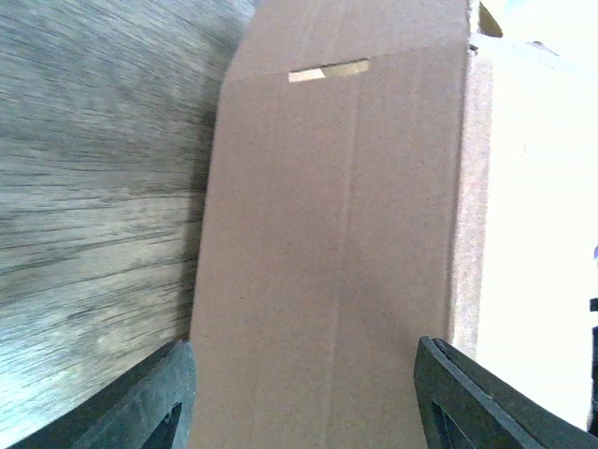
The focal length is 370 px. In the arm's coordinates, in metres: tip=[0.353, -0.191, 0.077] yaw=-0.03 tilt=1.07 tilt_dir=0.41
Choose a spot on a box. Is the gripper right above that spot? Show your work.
Box: at (375, 215)
Going straight down, the gripper lands at: (140, 321)
Offset right in the image ~ 0.016 m
Offset up in the image ~ 0.037 m
Image right, in the arm's axes = (cos(yaw), sin(yaw)) = (cos(-0.03), sin(-0.03)) = (1.000, -0.030)
Image up, in the arm's axes = (-sin(yaw), cos(yaw)) = (0.030, 1.000)
Move = offset right * image right + offset up * image up = 0.016 * (1.000, -0.030) + 0.037 * (0.030, 1.000) = (0.017, 0.037) m
Goal = tip + move = (0.353, -0.191) + (0.017, 0.037) = (0.370, -0.154) m
Length of the move = sqrt(0.017**2 + 0.037**2) = 0.041 m
Lined up (within 0.02 m)? 0.041 >= 0.02, so no
